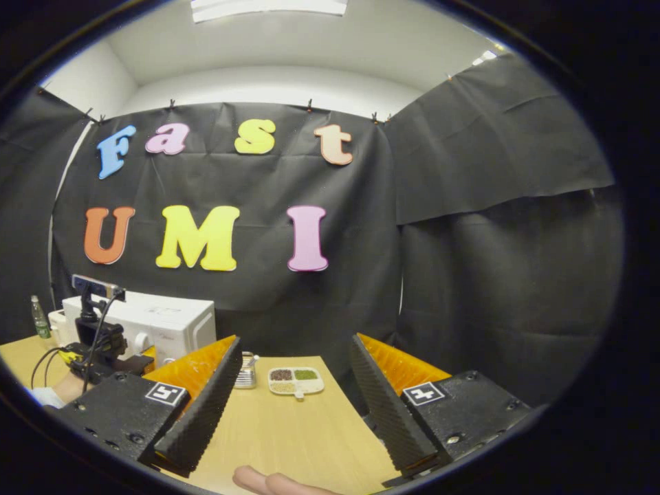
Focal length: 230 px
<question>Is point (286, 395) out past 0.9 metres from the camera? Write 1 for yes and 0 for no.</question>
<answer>0</answer>
